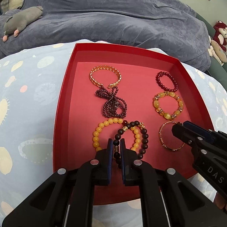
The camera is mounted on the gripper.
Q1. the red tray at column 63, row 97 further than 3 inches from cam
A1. yes

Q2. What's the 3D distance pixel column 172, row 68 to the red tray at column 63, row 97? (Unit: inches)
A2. Around 10.2 inches, point to point.

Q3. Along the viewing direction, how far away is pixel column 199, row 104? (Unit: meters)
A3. 0.163 meters, roughly.

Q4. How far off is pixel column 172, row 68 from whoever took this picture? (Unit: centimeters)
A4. 23.1 centimeters.

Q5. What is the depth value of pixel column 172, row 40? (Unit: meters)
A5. 0.592 meters, roughly.

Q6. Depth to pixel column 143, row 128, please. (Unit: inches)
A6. Approximately 6.1 inches.

